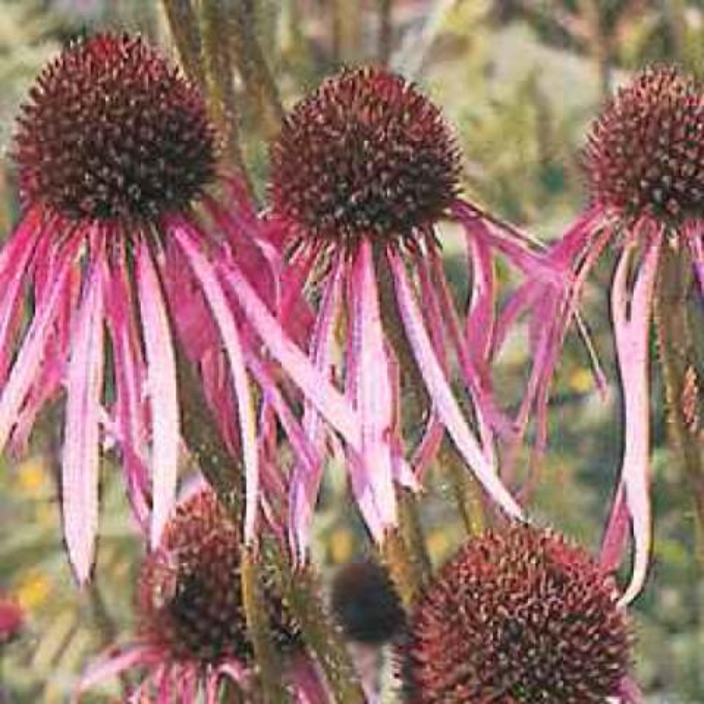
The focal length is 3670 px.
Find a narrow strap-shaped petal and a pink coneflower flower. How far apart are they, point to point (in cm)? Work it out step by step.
Narrow strap-shaped petal: pixel (635, 395), depth ≈ 52.7 cm
Pink coneflower flower: pixel (367, 244), depth ≈ 53.7 cm
Difference in the image plane ≈ 4.4 cm
Depth difference = 53.7 - 52.7 = 1.0 cm
Total distance = √(difference in the image plane² + depth difference²) = √(4.4² + 1.0²) = 4.5 cm
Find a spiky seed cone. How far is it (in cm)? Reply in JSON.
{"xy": [113, 134], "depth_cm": 53.6}
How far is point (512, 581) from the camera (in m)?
0.52
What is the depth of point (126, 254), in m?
0.52
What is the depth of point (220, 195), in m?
0.54
